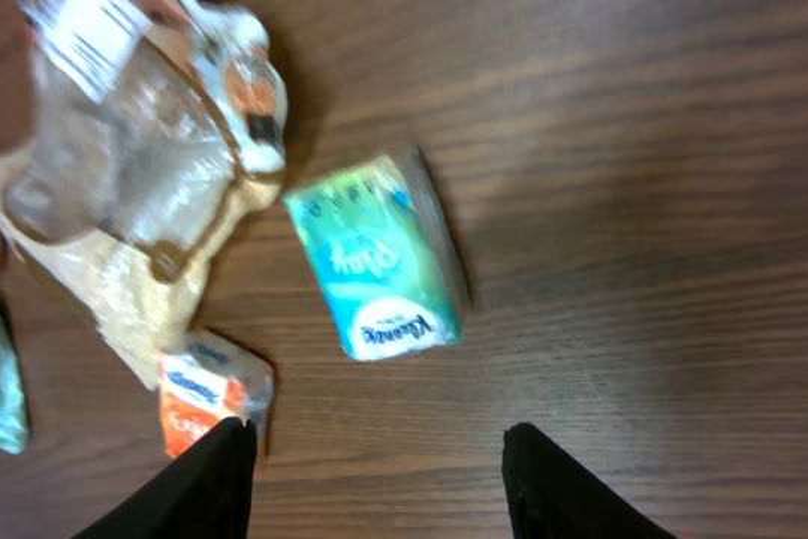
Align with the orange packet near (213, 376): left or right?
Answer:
Left.
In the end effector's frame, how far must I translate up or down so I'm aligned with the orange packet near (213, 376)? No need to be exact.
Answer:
7 cm down.
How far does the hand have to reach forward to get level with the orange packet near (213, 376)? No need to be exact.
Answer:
12 cm.
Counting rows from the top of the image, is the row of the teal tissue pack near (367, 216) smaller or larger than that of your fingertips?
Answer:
Smaller.
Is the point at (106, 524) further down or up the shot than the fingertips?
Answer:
Down.
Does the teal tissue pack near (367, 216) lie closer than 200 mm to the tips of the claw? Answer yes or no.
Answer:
Yes.
